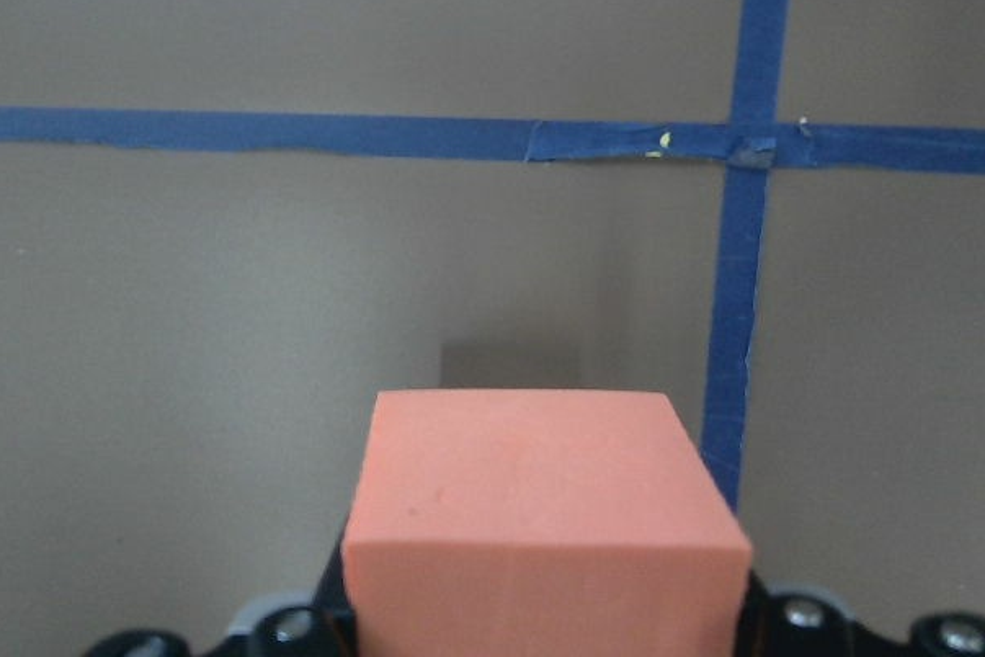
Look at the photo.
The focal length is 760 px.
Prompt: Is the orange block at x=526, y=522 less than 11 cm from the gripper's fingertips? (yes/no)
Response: yes

